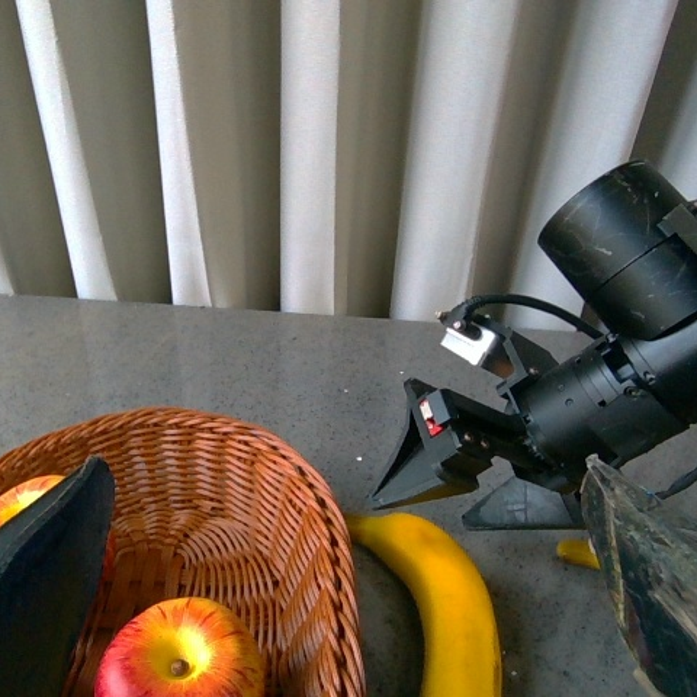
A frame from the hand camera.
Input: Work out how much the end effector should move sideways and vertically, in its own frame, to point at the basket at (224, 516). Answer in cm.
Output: left 5.3 cm / down 22.0 cm
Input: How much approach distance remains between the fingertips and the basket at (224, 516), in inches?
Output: 8.2 in
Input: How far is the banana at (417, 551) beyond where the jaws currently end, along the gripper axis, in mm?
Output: 166 mm
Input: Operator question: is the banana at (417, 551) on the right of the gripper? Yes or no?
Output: yes
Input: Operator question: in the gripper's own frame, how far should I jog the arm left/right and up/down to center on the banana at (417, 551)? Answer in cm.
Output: right 6.8 cm / down 20.6 cm
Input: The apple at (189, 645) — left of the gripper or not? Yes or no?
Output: yes
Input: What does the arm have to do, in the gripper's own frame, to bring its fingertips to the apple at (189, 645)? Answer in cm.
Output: left 5.2 cm / down 16.1 cm / forward 7.5 cm
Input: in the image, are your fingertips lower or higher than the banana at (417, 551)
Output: higher
